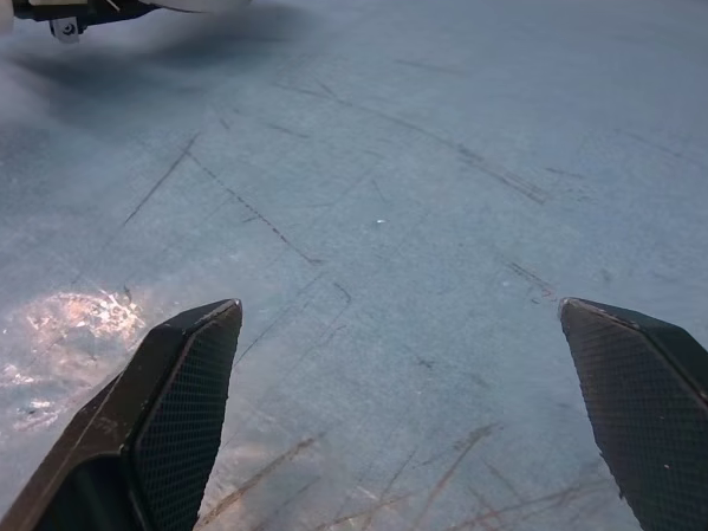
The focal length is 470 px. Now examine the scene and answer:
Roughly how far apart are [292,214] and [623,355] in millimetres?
133

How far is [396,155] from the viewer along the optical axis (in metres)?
0.209

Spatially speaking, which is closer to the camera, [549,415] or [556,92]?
[549,415]

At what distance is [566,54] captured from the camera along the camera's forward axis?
0.870 feet

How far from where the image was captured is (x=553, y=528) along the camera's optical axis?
115 millimetres

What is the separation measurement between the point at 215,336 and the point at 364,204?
4.48 inches

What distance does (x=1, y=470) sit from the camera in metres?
0.128

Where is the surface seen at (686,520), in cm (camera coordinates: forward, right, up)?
(6.6, 4.7, -3.6)

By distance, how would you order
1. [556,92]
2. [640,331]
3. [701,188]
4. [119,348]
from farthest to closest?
[556,92]
[701,188]
[119,348]
[640,331]

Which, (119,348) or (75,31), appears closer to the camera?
(119,348)

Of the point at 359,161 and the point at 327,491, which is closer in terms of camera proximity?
the point at 327,491

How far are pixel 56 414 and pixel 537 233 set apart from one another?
0.568ft

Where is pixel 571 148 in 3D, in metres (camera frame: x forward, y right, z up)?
(0.209, 0.097, 0.052)

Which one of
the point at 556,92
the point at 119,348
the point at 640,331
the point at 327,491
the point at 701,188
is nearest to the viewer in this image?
the point at 640,331

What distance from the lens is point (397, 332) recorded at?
0.151m

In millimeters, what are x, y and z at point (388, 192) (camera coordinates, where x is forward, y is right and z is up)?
(194, 14, 30)

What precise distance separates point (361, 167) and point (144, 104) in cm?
12.7

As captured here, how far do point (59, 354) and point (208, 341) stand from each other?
0.323 ft

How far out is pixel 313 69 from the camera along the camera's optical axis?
0.856ft

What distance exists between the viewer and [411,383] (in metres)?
0.140

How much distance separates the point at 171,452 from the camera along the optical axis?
6.8 cm

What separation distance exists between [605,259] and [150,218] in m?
0.177

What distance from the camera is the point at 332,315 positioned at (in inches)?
6.16
